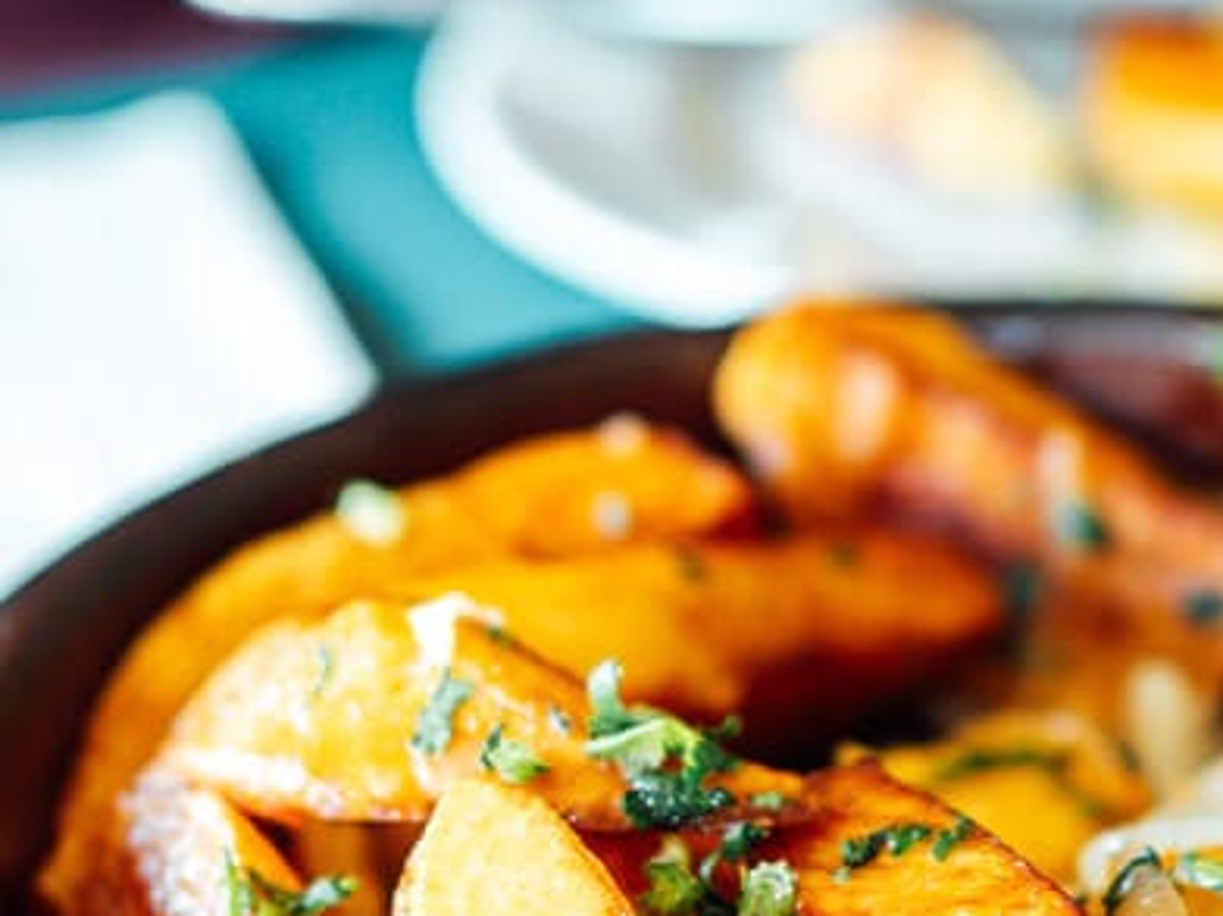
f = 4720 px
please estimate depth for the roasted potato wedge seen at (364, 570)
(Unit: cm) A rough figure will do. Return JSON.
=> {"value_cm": 47}
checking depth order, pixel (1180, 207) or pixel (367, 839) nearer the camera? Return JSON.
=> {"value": "pixel (367, 839)"}
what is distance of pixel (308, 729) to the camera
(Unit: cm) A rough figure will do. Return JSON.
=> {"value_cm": 43}
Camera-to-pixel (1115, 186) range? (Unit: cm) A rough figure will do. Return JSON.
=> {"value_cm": 72}
